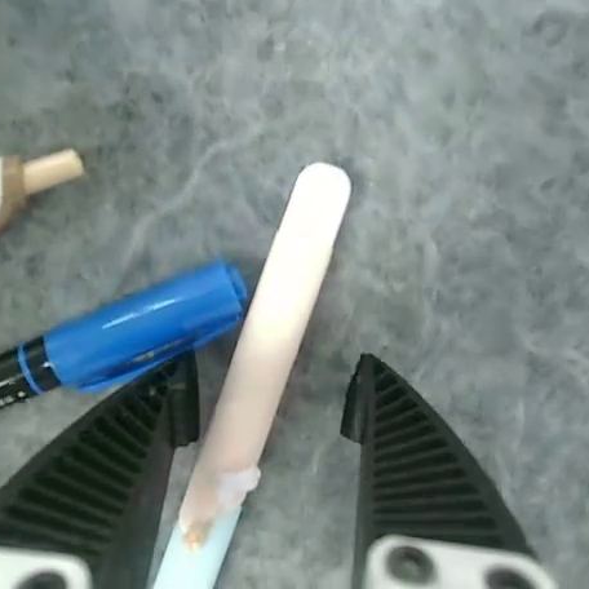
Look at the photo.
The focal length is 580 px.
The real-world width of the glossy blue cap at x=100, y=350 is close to 0.6 in.
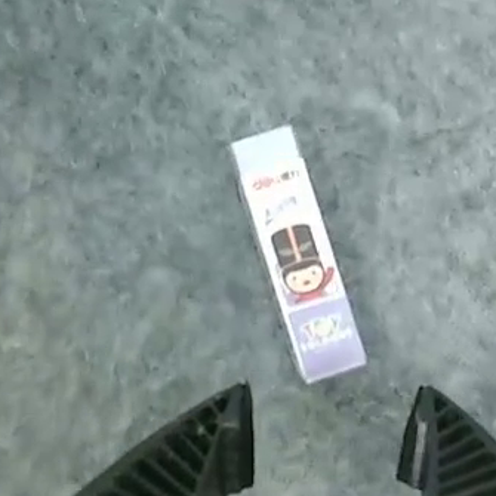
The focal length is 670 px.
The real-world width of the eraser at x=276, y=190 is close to 0.7 in.
